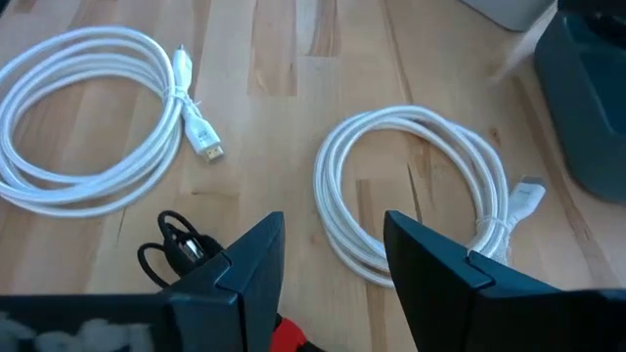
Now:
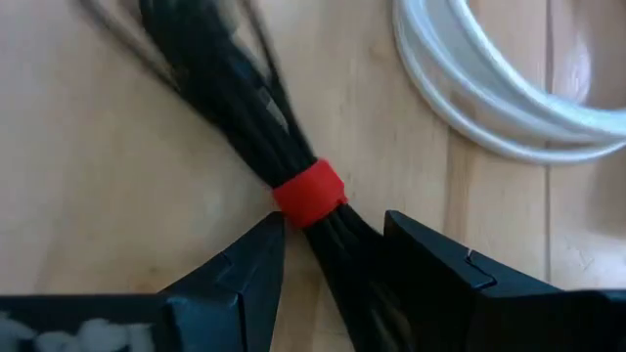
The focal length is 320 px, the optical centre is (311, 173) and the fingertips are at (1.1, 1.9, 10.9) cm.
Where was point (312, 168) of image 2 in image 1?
[281, 325]
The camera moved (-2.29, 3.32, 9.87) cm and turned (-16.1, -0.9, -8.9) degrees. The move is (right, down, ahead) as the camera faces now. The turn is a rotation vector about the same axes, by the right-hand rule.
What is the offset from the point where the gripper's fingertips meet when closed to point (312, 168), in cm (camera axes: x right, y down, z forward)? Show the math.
Same point in image 1: (281, 325)
Lens distortion: small
Without the rotation = (281, 325) rotated by (16.1, 0.9, 8.9) degrees = (274, 220)
Shift in y = 220 − 168 = 52 px
Pixels from centre = 220 − 173 = 47 px
Depth = (focal length × move down − pixels from centre × move ahead) ÷ shift = (320 × 3.32 − 47 × 9.87) ÷ 52 = (1062.4 − 463.89) ÷ 52 = 598.51 ÷ 52 = 11.5 cm
Right of the camera = (x − centre x) × depth ÷ focal length = (312 − 311) × 11.5 ÷ 320 = 0.0 cm
Down from the camera = (y − centre y) × depth ÷ focal length = (168 − 173) × 11.5 ÷ 320 = -0.2 cm
From the fingertips = (right, down, depth) − fingertips = (0.0, -0.2, 11.5) − (1.1, 1.9, 10.9) = (-1.1, -2.1, 0.6) cm
Between the fingers? maybe
